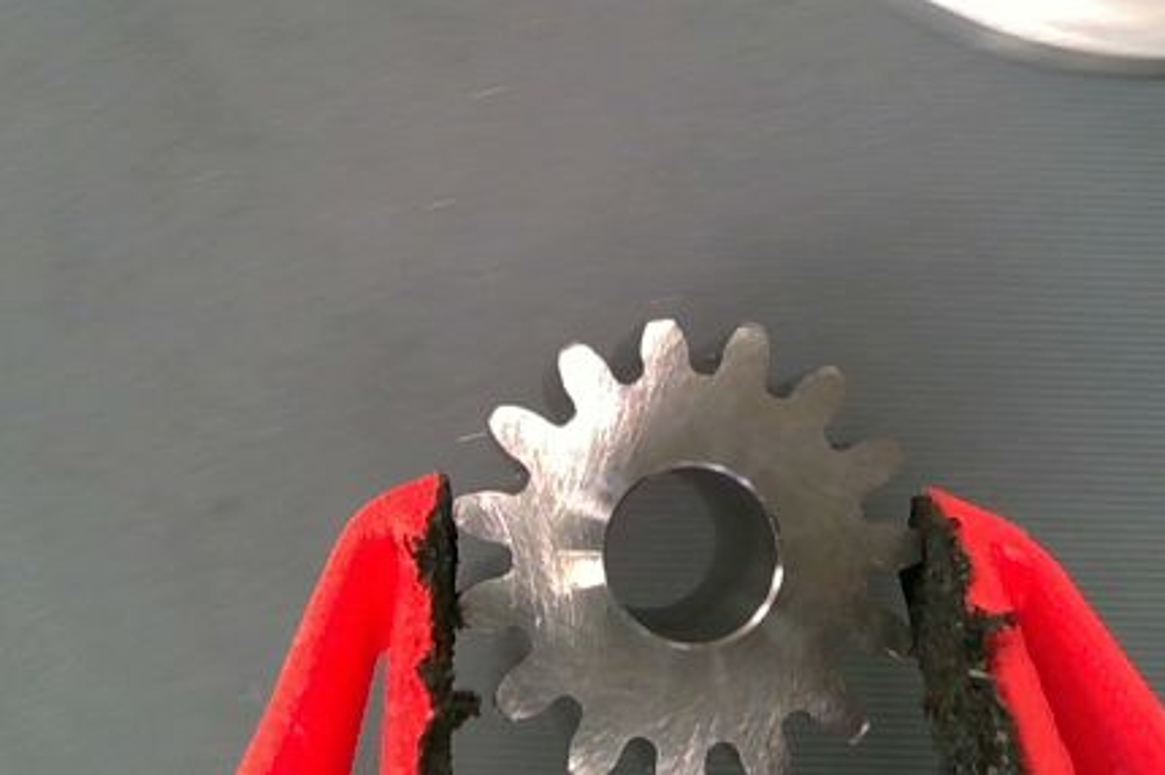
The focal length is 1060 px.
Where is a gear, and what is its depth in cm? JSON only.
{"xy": [681, 689], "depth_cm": 8.9}
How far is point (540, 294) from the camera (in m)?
0.14
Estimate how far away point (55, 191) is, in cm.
14.3
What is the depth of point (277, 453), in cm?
13.9
